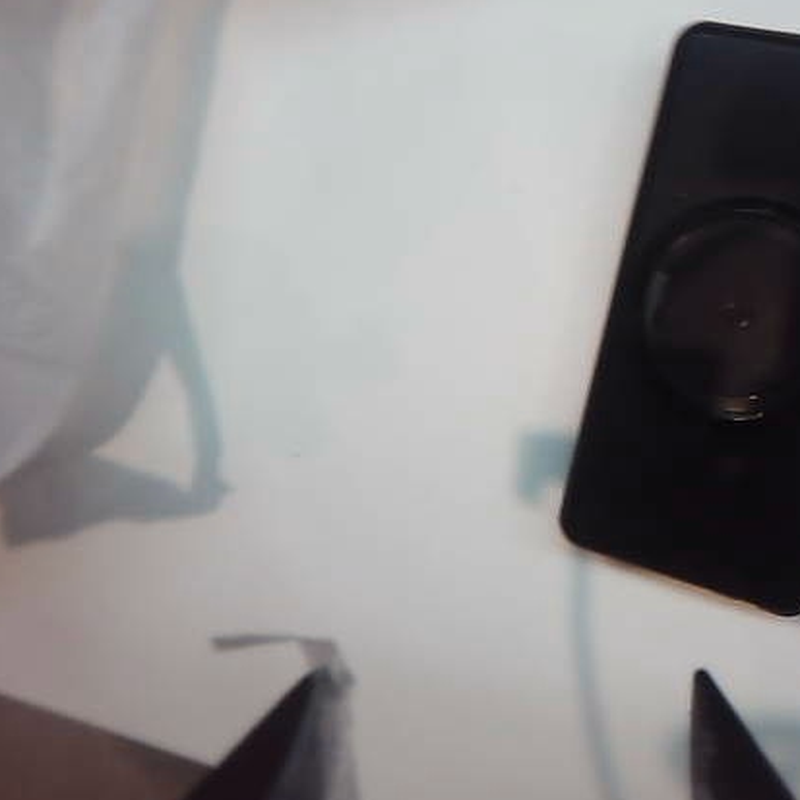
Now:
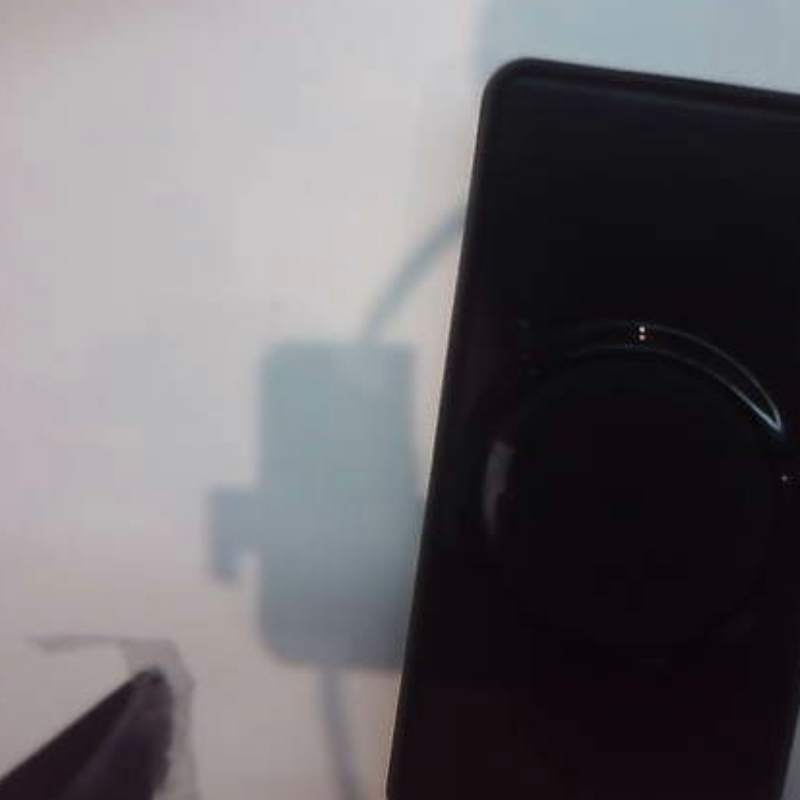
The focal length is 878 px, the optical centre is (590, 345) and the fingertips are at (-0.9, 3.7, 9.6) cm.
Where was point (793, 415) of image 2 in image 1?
out of view
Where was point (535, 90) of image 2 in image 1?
[706, 40]
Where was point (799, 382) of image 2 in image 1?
out of view
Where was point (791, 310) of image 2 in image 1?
out of view
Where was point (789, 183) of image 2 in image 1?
out of view
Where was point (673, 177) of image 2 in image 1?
[790, 99]
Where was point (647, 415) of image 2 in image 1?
[758, 257]
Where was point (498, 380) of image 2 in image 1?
[662, 231]
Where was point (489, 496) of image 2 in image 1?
[649, 308]
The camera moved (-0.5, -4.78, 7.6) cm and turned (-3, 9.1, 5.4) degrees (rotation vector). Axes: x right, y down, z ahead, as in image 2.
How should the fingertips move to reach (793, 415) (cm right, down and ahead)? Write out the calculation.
In image 1: out of view, so can't triangulate
Depth ≈ 14.8 cm
Right of the camera = (x − centre x) × depth ÷ focal length = (793 − 590) × 14.8 ÷ 878 = 3.4 cm
Down from the camera = (y − centre y) × depth ÷ focal length = (415 − 345) × 14.8 ÷ 878 = 1.2 cm
Offset = (right, down, depth) − fingertips = (3.4, 1.2, 14.8) − (-0.9, 3.7, 9.6) = (4.3, -2.5, 5.2) cm
Between the fingers? no
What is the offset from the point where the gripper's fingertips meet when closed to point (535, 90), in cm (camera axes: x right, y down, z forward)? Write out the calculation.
In image 1: (706, 40)
Lens distortion: small
Corrected for the turn = (706, 40) rotated by (3, -9.1, -5.4) degrees = (535, -14)
Disparity in y = -14 − 90 = -104 px
Pixels from centre = -14 − 345 = -359 px
Depth = (focal length × move down − pixels from centre × move ahead) ÷ disparity = (878 × (-4.78) − (-359) × 7.6) ÷ (-104) = (-4196.84 − (-2728.4)) ÷ (-104) = -1468.44 ÷ (-104) = 14.1 cm
Right of the camera = (x − centre x) × depth ÷ focal length = (535 − 590) × 14.1 ÷ 878 = -0.9 cm
Down from the camera = (y − centre y) × depth ÷ focal length = (90 − 345) × 14.1 ÷ 878 = -4.1 cm
Offset = (right, down, depth) − fingertips = (-0.9, -4.1, 14.1) − (-0.9, 3.7, 9.6) = (0.0, -7.8, 4.5) cm
Between the fingers? no
